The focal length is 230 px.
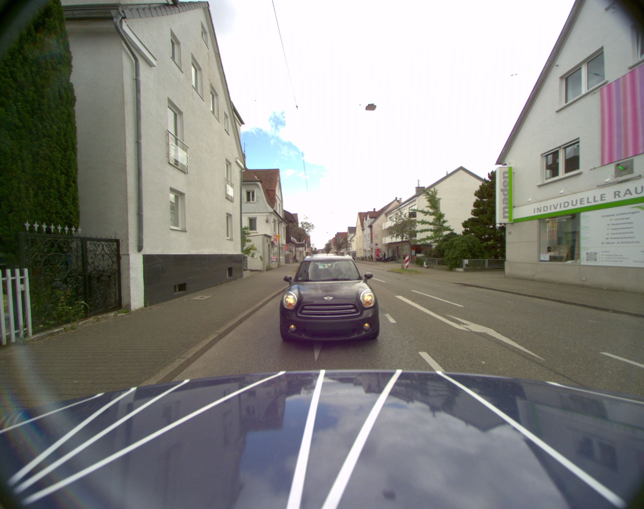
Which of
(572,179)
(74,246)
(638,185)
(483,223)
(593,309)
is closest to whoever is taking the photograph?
(74,246)

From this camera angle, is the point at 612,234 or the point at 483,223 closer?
the point at 612,234

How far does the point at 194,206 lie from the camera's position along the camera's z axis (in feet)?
29.2

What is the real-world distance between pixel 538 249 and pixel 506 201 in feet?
9.92

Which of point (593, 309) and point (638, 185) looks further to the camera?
point (638, 185)

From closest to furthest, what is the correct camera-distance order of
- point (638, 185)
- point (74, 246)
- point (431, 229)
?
1. point (74, 246)
2. point (638, 185)
3. point (431, 229)

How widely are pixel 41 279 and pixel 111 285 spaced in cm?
132

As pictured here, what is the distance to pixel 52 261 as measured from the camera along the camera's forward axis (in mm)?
4511

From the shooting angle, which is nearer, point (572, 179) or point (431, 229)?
point (572, 179)

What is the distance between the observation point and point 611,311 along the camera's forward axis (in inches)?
243

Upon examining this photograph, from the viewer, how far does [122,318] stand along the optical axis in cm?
562

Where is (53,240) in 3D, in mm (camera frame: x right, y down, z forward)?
(-5335, -316, 4479)

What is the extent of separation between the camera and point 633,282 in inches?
305

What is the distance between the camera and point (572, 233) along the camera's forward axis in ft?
35.1

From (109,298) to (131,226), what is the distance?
6.21ft

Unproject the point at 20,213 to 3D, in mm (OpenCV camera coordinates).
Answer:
(-5461, -789, 4084)

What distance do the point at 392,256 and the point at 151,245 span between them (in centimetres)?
3730

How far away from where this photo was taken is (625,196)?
793 cm

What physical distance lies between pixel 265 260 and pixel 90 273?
15481 millimetres

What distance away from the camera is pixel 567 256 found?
10.6m

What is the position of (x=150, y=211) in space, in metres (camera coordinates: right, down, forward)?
(-5.03, -1.33, 6.57)

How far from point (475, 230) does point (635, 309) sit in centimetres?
1259

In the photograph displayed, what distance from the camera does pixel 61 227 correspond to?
15.2 feet
